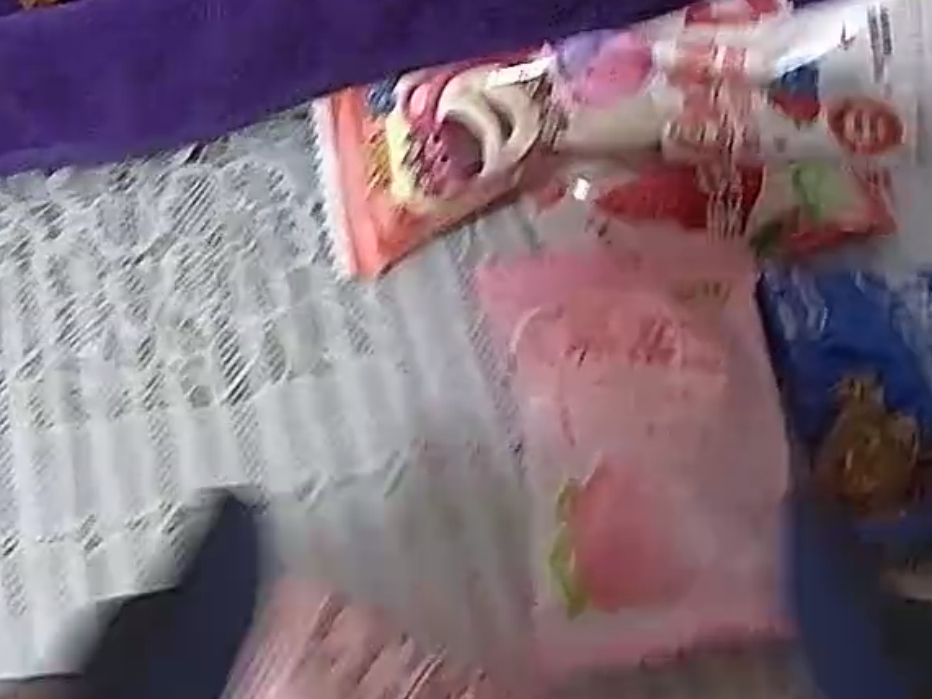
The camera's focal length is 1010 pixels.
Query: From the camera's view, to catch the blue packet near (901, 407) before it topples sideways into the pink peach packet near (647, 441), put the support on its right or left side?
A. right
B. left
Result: B.
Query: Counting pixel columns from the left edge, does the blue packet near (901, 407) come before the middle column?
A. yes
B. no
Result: B.
